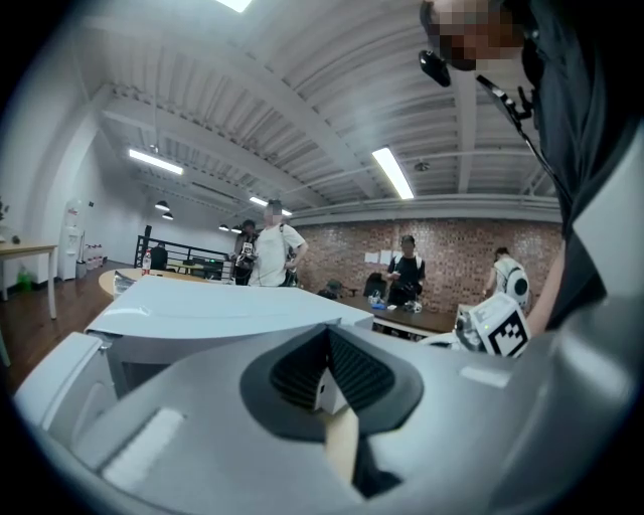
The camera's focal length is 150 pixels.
Which object lies further away from the lens, the spot at pixel <338, 199> or the spot at pixel <232, 243>?
[a] the spot at pixel <338, 199> [b] the spot at pixel <232, 243>
Answer:
[b]
The spot at pixel <300, 203> vs the spot at pixel <277, 139>: how much deeper into the scene is the first?
[a] 4.0 m [b] 2.3 m
Answer:
[b]
the camera and the spot at pixel <311, 245> more than 2.4 m apart?
[a] Yes [b] No
Answer:
[a]
Along the viewing direction, how far away is the spot at pixel <231, 222>?
[a] 4.6 m [b] 13.6 m [c] 2.7 m [d] 7.9 m
Answer:
[a]
Measure the spot at pixel <311, 245> to the spot at pixel <232, 243>, straight line.
[a] 2.7 m [b] 4.4 m [c] 7.2 m [d] 1.6 m
Answer:
[a]
